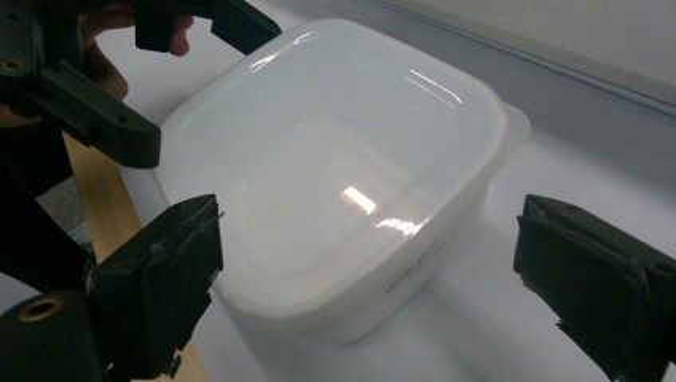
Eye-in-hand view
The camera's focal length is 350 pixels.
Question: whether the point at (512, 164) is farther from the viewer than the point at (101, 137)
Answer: Yes.

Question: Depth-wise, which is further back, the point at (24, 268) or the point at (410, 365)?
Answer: The point at (24, 268).

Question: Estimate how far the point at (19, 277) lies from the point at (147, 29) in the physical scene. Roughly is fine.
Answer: 40 cm.

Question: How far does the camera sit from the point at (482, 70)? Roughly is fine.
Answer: 21 cm.

